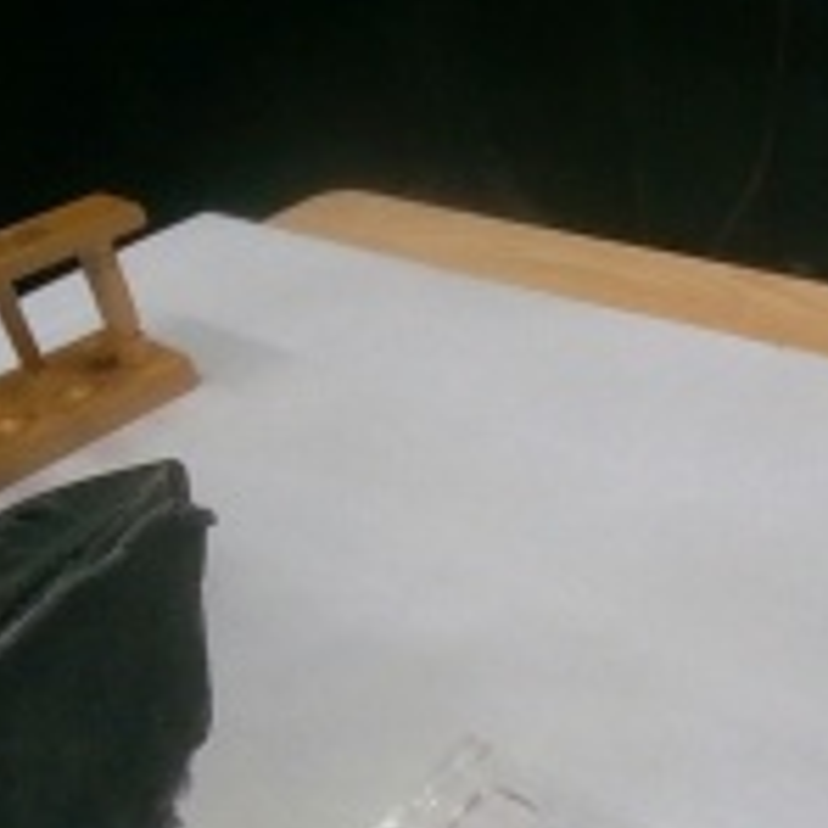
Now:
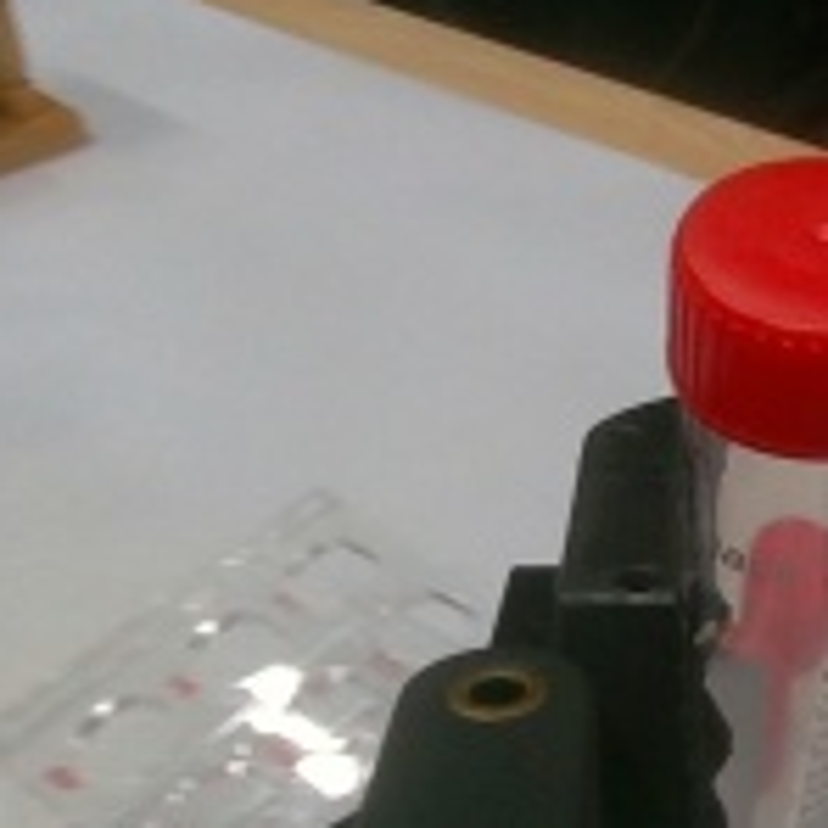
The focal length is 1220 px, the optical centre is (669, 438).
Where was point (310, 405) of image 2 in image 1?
[437, 625]
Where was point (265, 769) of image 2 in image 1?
out of view
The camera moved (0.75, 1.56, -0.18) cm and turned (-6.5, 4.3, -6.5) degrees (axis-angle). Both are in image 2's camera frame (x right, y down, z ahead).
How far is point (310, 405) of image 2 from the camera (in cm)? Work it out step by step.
Same point in image 1: (437, 625)
Lens distortion: small
With the camera's turn undone = (437, 625) rotated by (6.5, -4.3, 6.5) degrees = (331, 455)
Parallax in y = 455 - 405 = 50 px
Pixels from centre = 455 - 438 = 17 px
Depth = (focal length * move down - pixels from centre * move ahead) / parallax = (1220 * 1.56 - 17 * (-0.18)) / 50 = (1903.2 - (-3.06)) / 50 = 1906.26 / 50 = 38.1 cm
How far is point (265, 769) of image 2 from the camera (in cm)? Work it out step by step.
Same point in image 1: out of view, so can't triangulate
Depth by eye: about 19.8 cm
